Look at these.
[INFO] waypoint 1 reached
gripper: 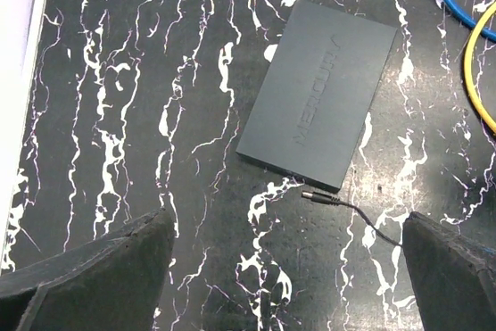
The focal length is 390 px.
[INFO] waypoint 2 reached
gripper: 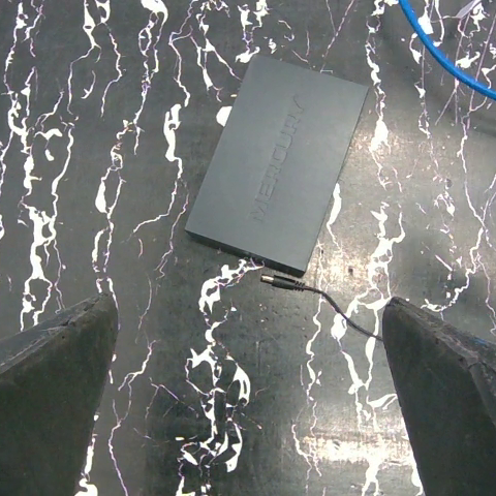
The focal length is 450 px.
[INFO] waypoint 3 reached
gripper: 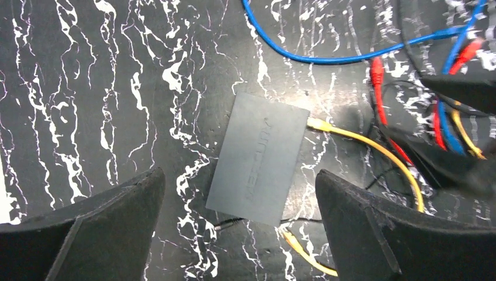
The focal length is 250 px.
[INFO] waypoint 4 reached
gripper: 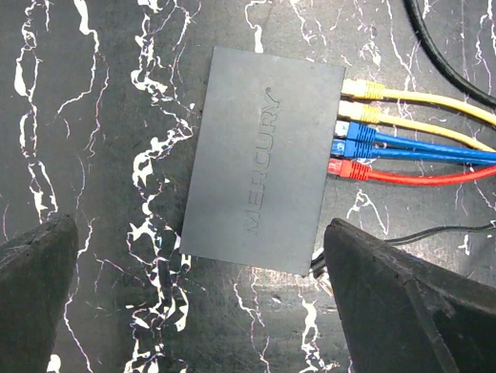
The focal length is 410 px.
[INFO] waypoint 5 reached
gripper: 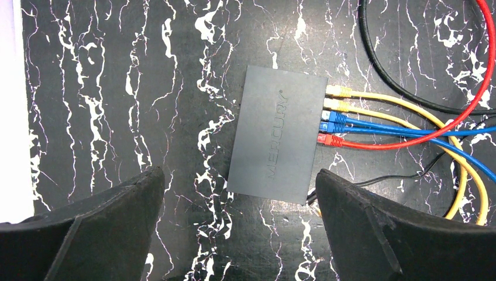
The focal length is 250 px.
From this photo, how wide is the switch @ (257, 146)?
10 centimetres
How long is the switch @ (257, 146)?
16 centimetres
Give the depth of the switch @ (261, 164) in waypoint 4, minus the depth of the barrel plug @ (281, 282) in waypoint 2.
-5 centimetres
